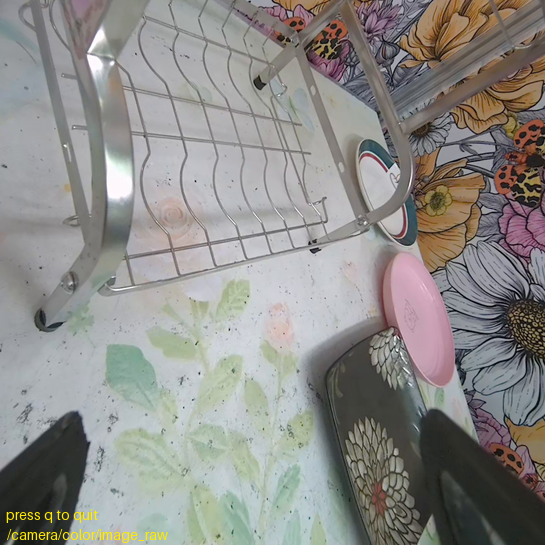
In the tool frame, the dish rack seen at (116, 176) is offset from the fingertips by five centimetres to the left, five centimetres up and six centimetres forward.
